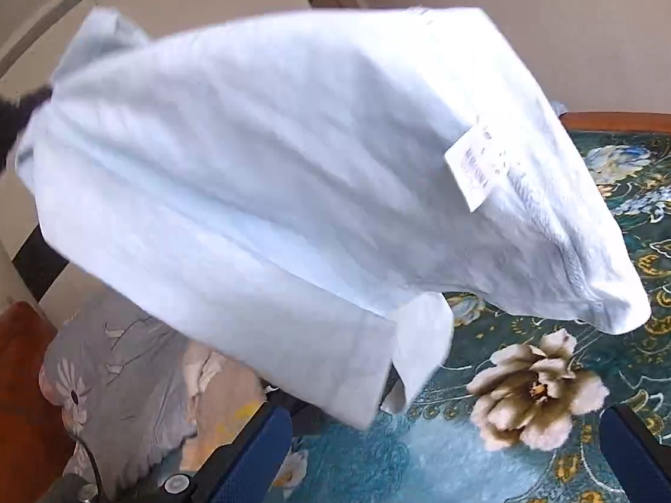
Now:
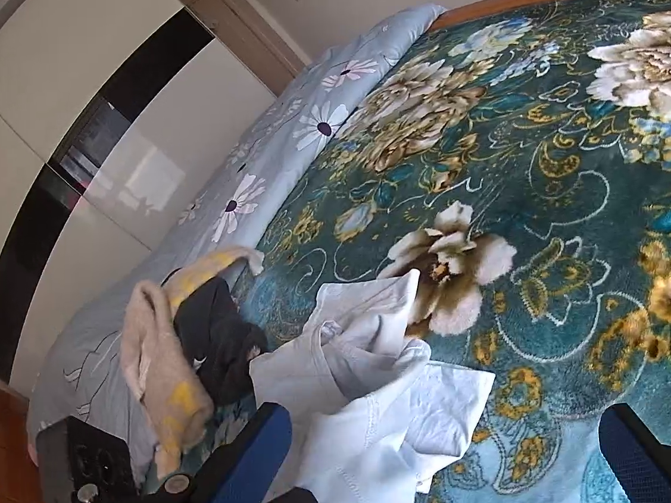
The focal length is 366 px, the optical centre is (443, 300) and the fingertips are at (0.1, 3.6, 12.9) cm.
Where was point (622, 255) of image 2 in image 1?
out of view
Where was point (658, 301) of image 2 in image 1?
out of view
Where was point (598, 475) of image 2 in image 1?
out of view
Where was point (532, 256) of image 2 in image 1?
[621, 401]
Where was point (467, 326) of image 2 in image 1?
[555, 446]
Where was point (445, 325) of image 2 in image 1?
[535, 439]
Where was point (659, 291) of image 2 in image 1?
out of view
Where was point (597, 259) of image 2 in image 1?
out of view
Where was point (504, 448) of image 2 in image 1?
out of view
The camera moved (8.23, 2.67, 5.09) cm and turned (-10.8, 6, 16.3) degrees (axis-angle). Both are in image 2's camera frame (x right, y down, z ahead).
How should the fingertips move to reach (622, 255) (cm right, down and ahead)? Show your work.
In image 1: out of view, so can't triangulate
Depth by eye ≈ 27.1 cm
Right of the camera ≈ 14.6 cm
Down from the camera ≈ -3.7 cm
Offset = (right, down, depth) - fingertips = (14.6, -3.7, 27.1) - (0.1, 3.6, 12.9) = (14.5, -7.3, 14.2) cm
Between the fingers? no
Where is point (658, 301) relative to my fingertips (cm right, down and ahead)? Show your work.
In image 1: out of view, so can't triangulate
Depth by eye ≈ 23.9 cm
Right of the camera ≈ 16.1 cm
Down from the camera ≈ 0.1 cm
Offset = (right, down, depth) - fingertips = (16.1, 0.1, 23.9) - (0.1, 3.6, 12.9) = (16.0, -3.5, 11.0) cm
Between the fingers? no
